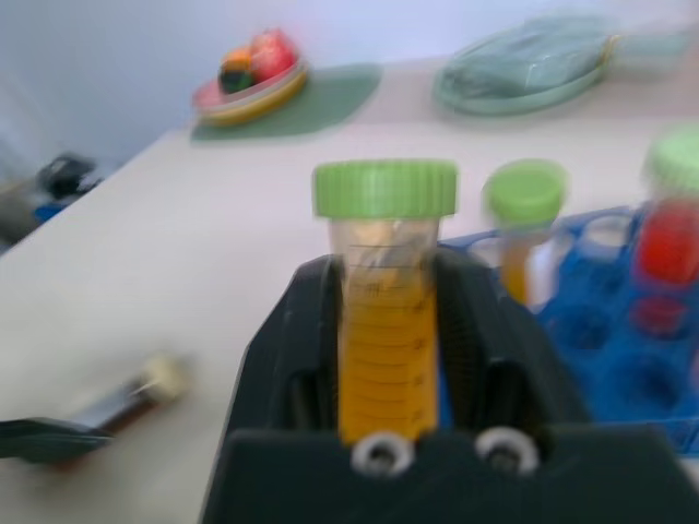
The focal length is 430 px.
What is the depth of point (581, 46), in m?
0.41
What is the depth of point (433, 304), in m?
0.10
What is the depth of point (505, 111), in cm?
44.6
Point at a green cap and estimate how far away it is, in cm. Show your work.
Pixel: (357, 188)
Endpoints: (315, 189), (455, 189)
Size in pixels = 455 - 315 = 140 px
Real size ≈ 3.2 cm
Distance from the camera = focal length * real size / size in pixels = 430 * 3.2 / 140 = 9.8 cm
